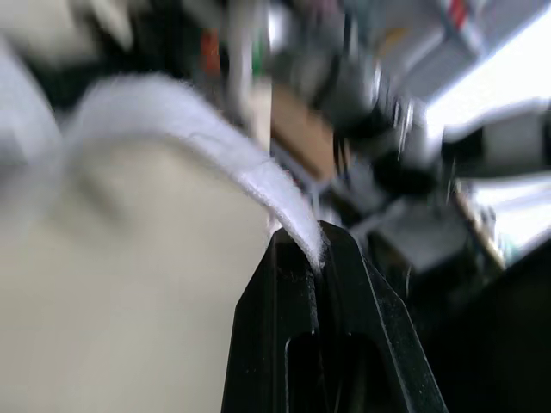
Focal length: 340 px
**Less than 0.1 meters between the lens and the spot at pixel (535, 131)? (Y/N)**
N.

**What distance separates the spot at pixel (333, 111) from the camera? Roughly is fine.**
Depth: 0.28 meters.

**Need depth of the spot at pixel (519, 124) from the camera. Roughly is fine.**
I'd estimate 0.27 meters.

**what is distance of the spot at pixel (399, 143) to the camera
Roughly is fine.**
Looks like 0.31 meters.

**Checking: how far is the spot at pixel (270, 49) from my camera right now? Roughly is fine.**
The spot at pixel (270, 49) sits about 0.22 meters away.

**Depth to the spot at pixel (336, 248), please. Roughly is fine.**
That's 0.07 meters.

